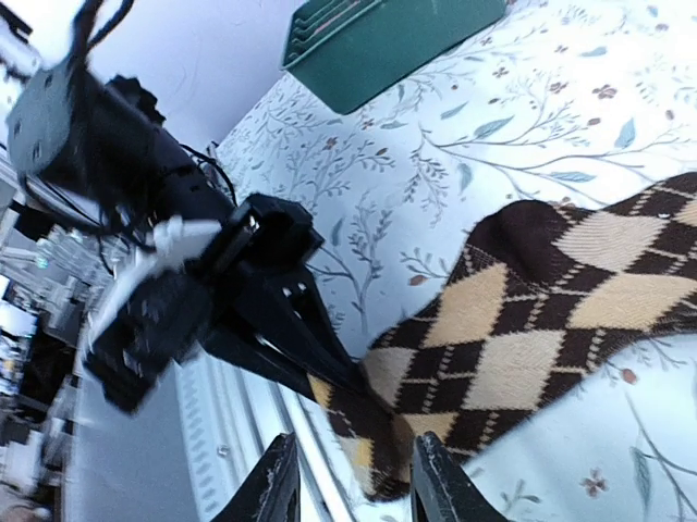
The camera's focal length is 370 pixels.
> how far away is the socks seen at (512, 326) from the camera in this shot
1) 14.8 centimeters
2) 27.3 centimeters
1) 14.8 centimeters
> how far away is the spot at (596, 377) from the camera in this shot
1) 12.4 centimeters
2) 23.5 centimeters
1) 12.4 centimeters
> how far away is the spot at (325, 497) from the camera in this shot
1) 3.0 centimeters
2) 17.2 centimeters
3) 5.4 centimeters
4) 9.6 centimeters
2) 17.2 centimeters
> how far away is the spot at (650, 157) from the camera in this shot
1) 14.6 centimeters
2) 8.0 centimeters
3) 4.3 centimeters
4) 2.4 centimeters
1) 14.6 centimeters
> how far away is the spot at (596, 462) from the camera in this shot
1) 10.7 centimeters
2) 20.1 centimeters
1) 10.7 centimeters
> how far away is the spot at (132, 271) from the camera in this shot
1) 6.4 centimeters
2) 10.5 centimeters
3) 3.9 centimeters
2) 10.5 centimeters
